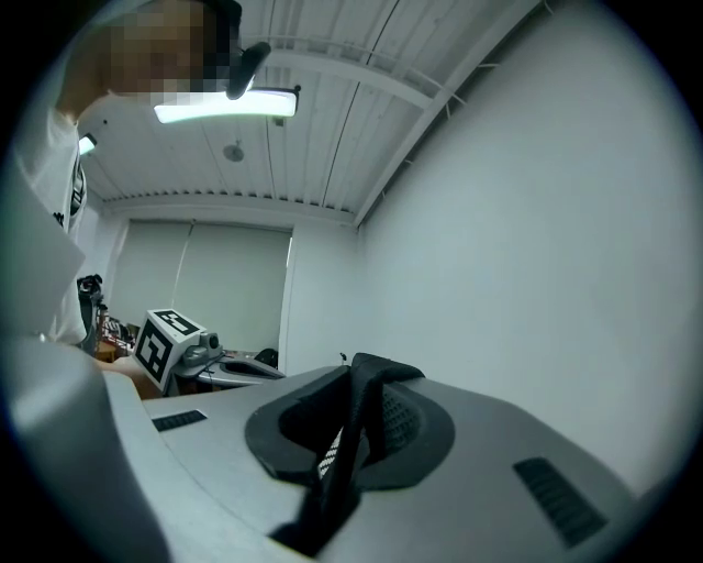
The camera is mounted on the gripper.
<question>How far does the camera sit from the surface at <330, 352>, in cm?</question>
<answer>238.6</answer>
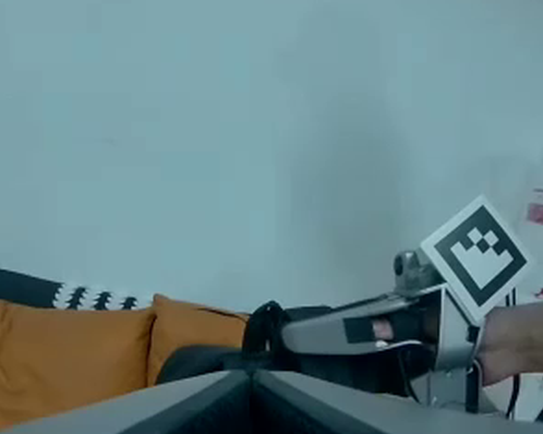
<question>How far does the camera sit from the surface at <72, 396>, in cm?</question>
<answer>41.6</answer>
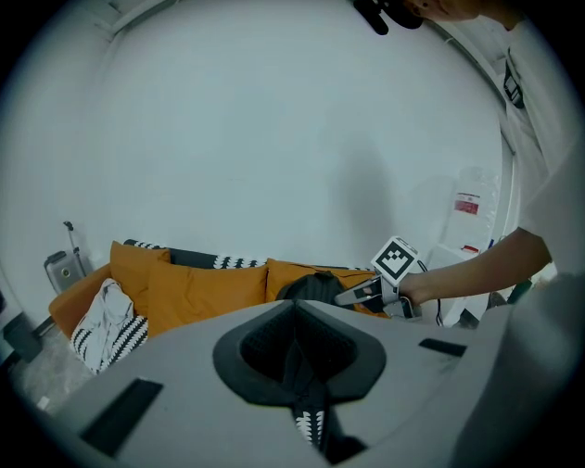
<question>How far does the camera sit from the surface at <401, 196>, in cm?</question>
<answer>63.5</answer>
